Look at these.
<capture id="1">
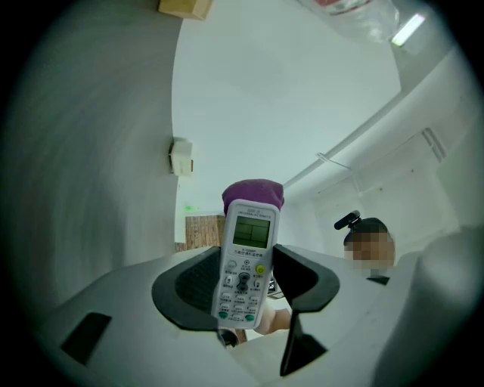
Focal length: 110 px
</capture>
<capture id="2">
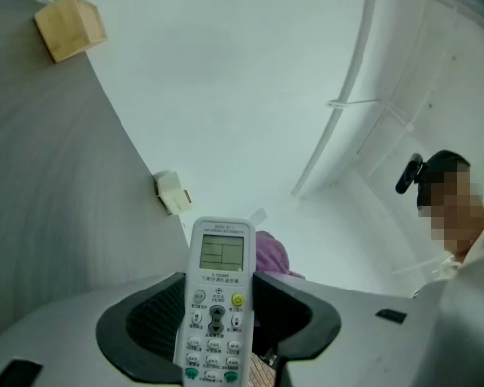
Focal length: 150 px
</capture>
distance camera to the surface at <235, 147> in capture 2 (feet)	2.9
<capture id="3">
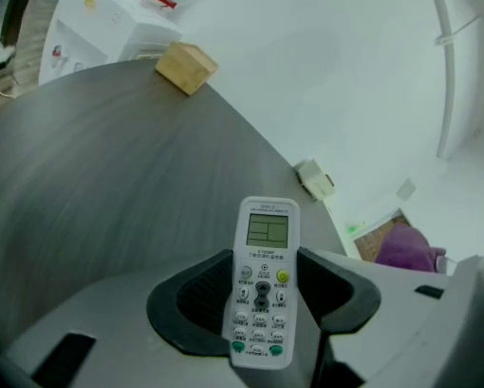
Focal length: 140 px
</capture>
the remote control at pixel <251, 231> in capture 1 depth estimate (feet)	0.3
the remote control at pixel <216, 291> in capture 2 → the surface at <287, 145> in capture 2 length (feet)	3.9
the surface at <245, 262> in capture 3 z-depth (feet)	0.3
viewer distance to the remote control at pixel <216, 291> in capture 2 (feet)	0.3
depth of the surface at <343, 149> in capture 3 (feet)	2.2
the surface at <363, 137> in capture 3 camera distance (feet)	2.0
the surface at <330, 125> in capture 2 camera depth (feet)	3.9
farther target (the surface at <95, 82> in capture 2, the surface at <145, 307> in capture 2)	surface at <95, 82> in capture 2
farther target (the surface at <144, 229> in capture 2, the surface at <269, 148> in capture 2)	surface at <269, 148> in capture 2
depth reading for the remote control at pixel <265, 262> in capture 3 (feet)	0.3
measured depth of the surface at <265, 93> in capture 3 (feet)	1.6
